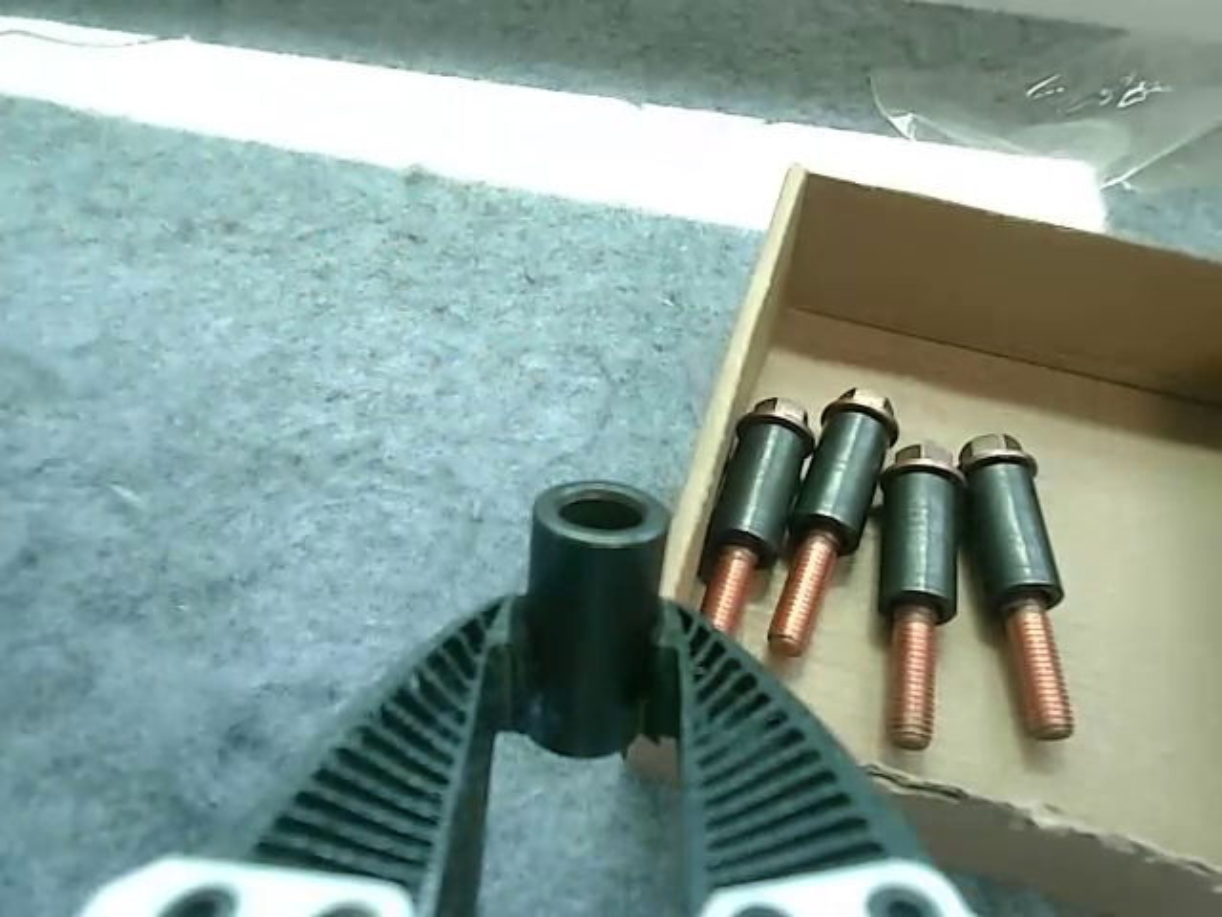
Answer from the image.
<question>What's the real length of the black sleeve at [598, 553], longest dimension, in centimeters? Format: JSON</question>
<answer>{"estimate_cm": 3.8}</answer>
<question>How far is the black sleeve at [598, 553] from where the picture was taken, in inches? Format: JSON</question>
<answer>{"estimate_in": 4.3}</answer>
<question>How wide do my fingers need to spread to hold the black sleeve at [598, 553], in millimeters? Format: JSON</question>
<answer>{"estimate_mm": 18}</answer>
